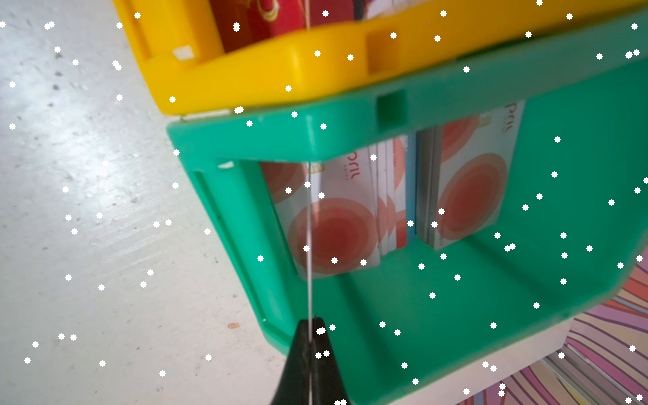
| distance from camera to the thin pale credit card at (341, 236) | 14 cm |
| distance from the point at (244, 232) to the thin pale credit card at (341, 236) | 6 cm |
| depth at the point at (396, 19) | 4 cm |
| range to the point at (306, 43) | 4 cm |
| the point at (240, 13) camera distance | 9 cm |
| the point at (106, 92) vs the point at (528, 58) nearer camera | the point at (528, 58) |
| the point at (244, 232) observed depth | 9 cm |
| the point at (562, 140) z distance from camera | 11 cm |
